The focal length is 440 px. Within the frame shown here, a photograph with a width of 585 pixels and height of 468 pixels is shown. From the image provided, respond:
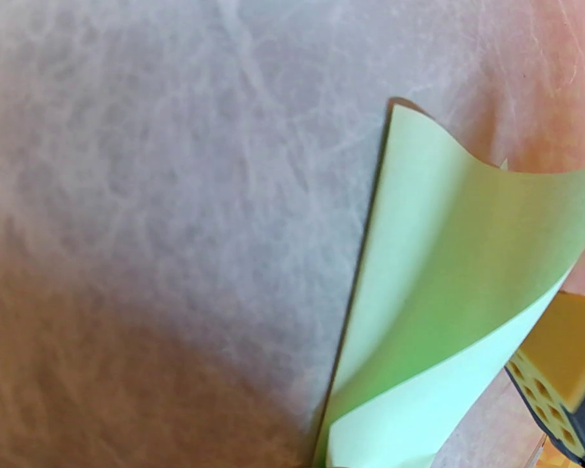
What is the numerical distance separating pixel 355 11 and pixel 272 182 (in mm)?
37

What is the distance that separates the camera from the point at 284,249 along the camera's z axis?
0.070 m

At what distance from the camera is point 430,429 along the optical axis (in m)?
0.105

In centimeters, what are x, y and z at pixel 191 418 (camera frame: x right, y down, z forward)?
(-1.6, 2.9, 6.2)

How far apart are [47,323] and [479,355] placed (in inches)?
3.62

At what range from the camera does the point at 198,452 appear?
0.064 meters

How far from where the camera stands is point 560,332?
0.105 m

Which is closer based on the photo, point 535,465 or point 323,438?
point 323,438

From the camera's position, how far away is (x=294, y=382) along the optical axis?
0.078m

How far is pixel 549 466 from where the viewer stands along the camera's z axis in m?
0.559

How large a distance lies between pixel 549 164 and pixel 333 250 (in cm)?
16.7

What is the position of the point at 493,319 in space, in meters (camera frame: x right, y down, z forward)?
(0.048, 0.020, 0.094)

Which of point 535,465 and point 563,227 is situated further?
point 535,465

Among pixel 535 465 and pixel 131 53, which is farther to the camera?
pixel 535 465

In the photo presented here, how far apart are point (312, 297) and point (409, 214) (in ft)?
0.099

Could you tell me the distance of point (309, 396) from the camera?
0.082 metres

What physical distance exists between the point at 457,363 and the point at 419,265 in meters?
0.025

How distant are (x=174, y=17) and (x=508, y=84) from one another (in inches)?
4.84

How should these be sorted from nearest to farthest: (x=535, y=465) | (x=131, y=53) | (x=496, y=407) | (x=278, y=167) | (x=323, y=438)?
(x=131, y=53) < (x=278, y=167) < (x=323, y=438) < (x=496, y=407) < (x=535, y=465)

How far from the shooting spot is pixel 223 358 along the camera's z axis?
0.065m

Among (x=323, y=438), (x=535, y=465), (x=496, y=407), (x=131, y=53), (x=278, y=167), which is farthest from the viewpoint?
(x=535, y=465)

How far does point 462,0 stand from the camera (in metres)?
0.099

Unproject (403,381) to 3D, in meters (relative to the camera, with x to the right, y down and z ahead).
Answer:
(0.025, 0.033, 0.090)
